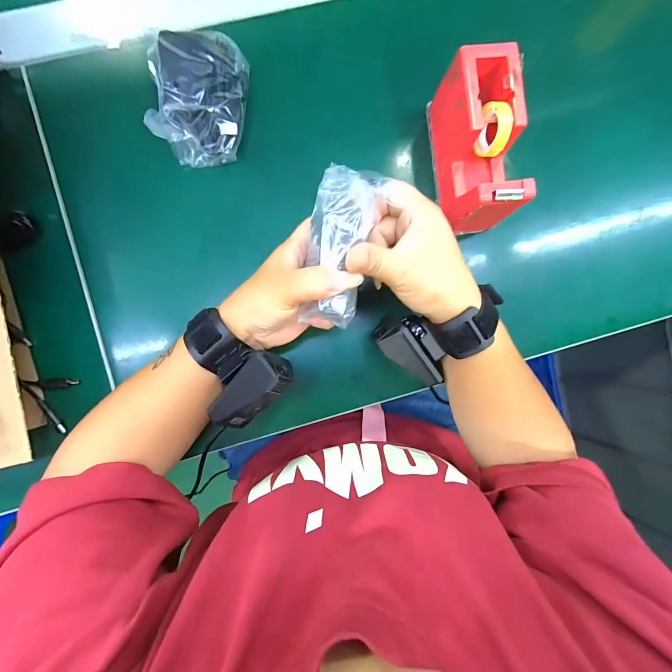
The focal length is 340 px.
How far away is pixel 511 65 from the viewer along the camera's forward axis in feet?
0.878

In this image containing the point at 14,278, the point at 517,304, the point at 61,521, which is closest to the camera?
the point at 61,521

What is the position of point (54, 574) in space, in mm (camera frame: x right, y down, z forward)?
(-153, 129, 183)

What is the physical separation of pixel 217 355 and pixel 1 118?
1.072ft

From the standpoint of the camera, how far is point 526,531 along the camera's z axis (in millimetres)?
225

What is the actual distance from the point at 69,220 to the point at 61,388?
158 millimetres

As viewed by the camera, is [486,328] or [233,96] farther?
[233,96]

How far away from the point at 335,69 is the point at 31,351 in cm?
40.2

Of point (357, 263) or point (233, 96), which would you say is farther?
point (233, 96)

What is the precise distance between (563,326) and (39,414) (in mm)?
1035

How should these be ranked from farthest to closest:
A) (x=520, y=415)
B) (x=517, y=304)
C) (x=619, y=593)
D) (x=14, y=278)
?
(x=517, y=304) > (x=14, y=278) > (x=520, y=415) > (x=619, y=593)

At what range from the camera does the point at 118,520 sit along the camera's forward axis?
0.220 m

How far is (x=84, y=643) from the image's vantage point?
152mm

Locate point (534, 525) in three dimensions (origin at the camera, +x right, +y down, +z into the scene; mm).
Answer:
(132, 127, 225)

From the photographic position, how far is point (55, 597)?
0.171 m

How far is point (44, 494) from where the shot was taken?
0.753 ft

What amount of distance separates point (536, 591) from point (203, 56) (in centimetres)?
45.5

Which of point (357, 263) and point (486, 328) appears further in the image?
point (486, 328)

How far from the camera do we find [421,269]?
0.751 ft

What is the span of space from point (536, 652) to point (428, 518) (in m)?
0.085

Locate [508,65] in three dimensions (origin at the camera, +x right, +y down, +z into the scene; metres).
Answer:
(0.137, -0.215, 0.269)

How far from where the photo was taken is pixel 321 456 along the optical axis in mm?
290

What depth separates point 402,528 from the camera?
0.748ft
